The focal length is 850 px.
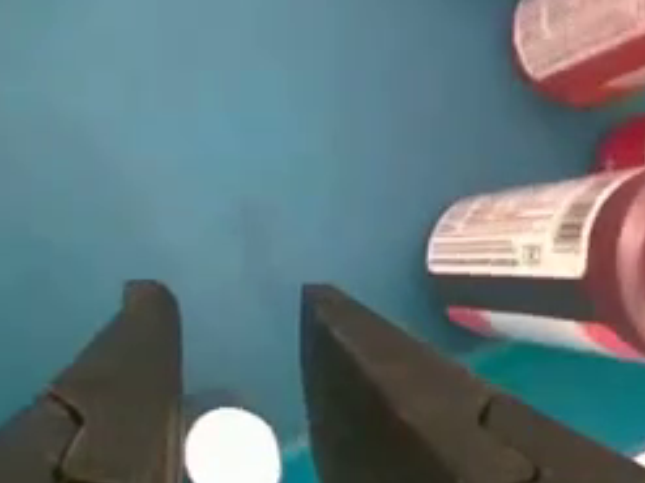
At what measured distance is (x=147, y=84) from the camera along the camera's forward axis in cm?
20.2

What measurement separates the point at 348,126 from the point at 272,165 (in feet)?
0.072

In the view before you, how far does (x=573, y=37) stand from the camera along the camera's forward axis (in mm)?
210

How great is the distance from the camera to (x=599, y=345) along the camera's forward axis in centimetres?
16.0

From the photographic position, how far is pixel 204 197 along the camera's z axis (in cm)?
20.5

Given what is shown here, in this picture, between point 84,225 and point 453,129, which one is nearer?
point 84,225

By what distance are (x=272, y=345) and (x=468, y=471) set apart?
14.3 cm

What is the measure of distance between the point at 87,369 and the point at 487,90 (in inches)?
6.64

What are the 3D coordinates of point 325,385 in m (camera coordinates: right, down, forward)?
(0.000, 0.015, 0.095)

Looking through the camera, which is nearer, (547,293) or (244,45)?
(547,293)

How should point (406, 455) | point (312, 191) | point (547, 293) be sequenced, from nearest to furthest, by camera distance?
1. point (406, 455)
2. point (547, 293)
3. point (312, 191)

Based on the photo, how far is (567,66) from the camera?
8.53 inches

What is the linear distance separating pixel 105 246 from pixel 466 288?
0.270 feet

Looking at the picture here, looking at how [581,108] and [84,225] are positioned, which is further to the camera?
[581,108]

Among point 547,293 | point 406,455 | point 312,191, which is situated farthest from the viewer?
point 312,191

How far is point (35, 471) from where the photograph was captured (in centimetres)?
6.0

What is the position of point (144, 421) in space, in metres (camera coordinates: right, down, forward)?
(-0.015, 0.015, 0.070)

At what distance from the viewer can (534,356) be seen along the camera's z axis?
21.6cm

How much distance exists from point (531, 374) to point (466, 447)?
0.145 meters

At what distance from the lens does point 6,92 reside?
0.632ft

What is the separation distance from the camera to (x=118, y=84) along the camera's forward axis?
7.89 inches

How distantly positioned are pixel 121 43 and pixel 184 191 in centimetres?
4.0

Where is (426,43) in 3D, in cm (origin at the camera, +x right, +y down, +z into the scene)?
(2.6, -5.1, 22.3)
